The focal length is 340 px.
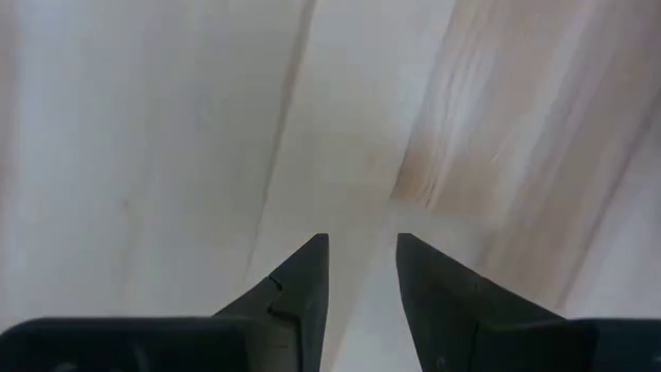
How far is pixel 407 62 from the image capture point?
0.388 feet

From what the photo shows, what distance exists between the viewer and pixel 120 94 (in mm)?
121

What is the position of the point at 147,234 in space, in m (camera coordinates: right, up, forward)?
(-0.071, -0.019, 0.131)

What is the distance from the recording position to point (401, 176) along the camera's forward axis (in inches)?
4.96

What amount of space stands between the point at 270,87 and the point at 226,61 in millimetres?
18

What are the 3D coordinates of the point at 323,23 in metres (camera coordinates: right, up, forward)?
(-0.002, 0.055, 0.116)

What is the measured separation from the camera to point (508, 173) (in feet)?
0.411

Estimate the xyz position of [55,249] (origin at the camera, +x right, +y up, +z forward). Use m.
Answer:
(-0.108, -0.025, 0.133)

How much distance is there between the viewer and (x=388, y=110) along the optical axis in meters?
0.121

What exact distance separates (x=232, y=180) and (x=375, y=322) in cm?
8.0

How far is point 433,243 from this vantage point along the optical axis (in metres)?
0.131

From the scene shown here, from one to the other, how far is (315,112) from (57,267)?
0.119 m

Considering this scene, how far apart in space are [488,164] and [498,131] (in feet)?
0.041

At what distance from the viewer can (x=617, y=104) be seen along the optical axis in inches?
4.72

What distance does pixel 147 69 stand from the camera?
0.393 ft

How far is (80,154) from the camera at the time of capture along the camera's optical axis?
0.413ft

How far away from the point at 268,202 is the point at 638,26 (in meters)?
0.141
